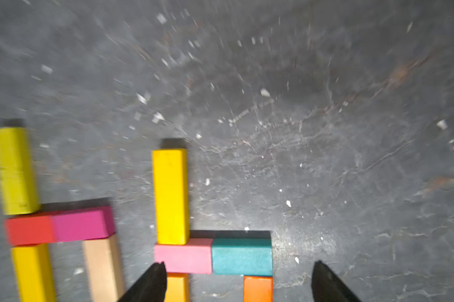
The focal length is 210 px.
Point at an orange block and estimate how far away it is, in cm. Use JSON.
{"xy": [257, 284], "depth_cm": 20.6}
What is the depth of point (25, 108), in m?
0.214
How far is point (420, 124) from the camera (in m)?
0.183
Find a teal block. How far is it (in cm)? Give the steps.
Pixel: (239, 255)
Opposite edges: (212, 256), (271, 257)
Span in pixels = sqrt((271 - 212)^2 + (257 - 256)^2) = 59 px
Physical span: about 5.7 cm
Depth = focal length * physical span / span in pixels = 210 * 5.7 / 59 = 20.3 cm
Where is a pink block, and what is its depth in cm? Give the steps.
Pixel: (187, 258)
Opposite edges: (154, 254), (211, 256)
Span in pixels = sqrt((211 - 154)^2 + (256 - 254)^2) = 57 px
Physical span: about 5.7 cm
Depth = focal length * physical span / span in pixels = 210 * 5.7 / 57 = 21.0 cm
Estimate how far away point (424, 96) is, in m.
0.180
